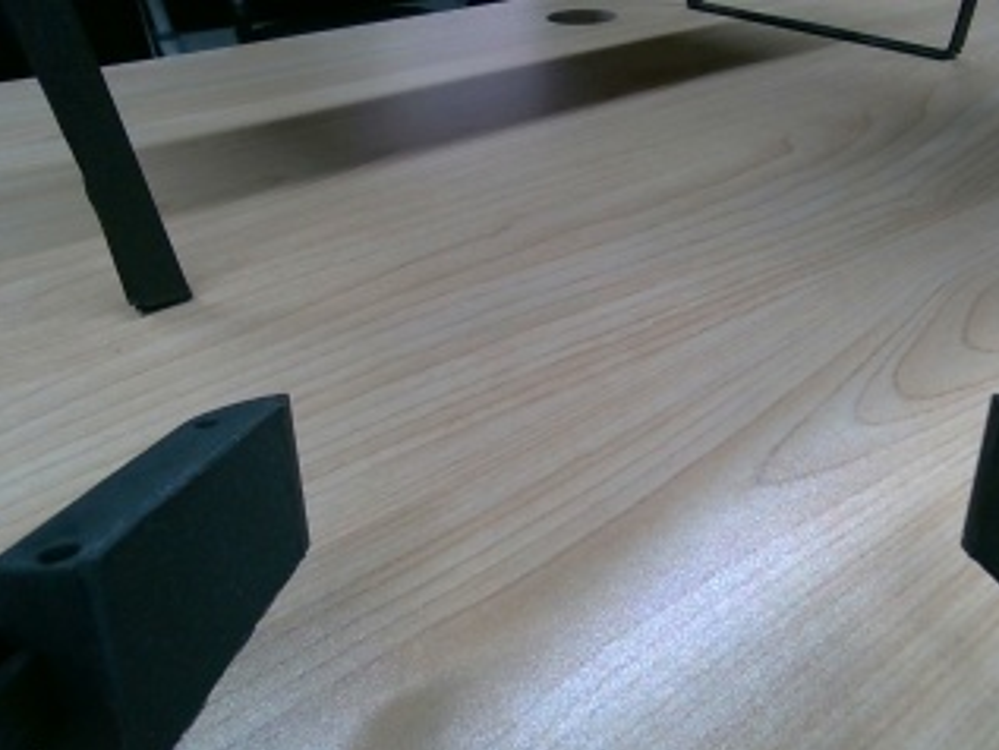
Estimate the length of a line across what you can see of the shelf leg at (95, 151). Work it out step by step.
True size ≈ 2.0 cm
Edge pixels: (76, 159), (128, 138)
Apparent size = sqrt((128 - 76)^2 + (159 - 138)^2) = 56 px
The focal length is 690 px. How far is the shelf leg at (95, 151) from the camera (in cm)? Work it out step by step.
Depth = focal length * true size / apparent size = 690 * 2.0 / 56 = 24.6 cm
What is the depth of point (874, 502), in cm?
19.8
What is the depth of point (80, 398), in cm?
24.4
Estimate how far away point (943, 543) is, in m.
0.186
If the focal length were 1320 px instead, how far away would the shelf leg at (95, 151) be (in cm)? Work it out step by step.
Depth = focal length * true size / apparent size = 1320 * 2.0 / 56 = 47.1 cm
